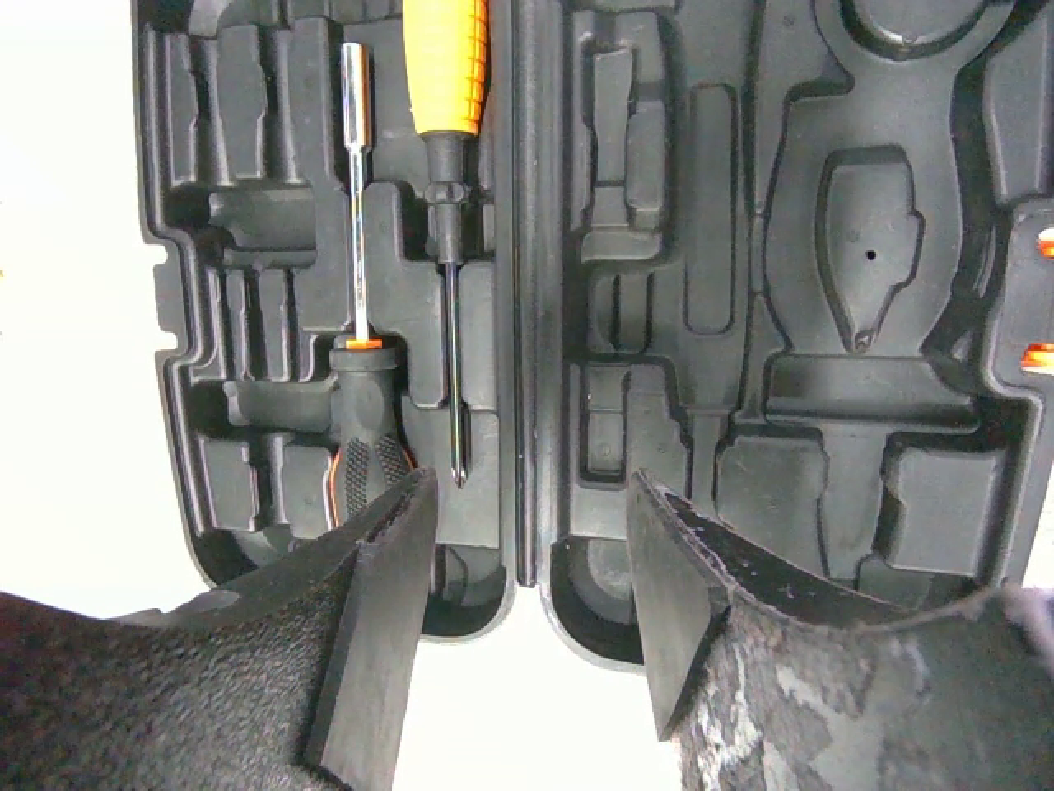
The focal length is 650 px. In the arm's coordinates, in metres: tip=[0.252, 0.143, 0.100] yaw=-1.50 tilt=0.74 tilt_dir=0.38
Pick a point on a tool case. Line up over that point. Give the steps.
Tool case: at (760, 272)
Spot straight below the gripper: (590, 423)
Offset right in the image ~ 0.053 m
Offset up in the image ~ 0.049 m
Image right, in the arm's axes = (cos(yaw), sin(yaw)) = (cos(-1.50), sin(-1.50)) = (0.071, -0.997)
Image up, in the arm's axes = (-sin(yaw), cos(yaw)) = (0.997, 0.071)
Move = offset right * image right + offset up * image up = 0.053 * (0.071, -0.997) + 0.049 * (0.997, 0.071) = (0.053, -0.049) m
New position = tip + move = (0.252, 0.143) + (0.053, -0.049) = (0.305, 0.094) m
Length of the move = sqrt(0.053**2 + (-0.049)**2) = 0.072 m
Lined up before the move (within 0.02 m)? 0.072 >= 0.02, so no
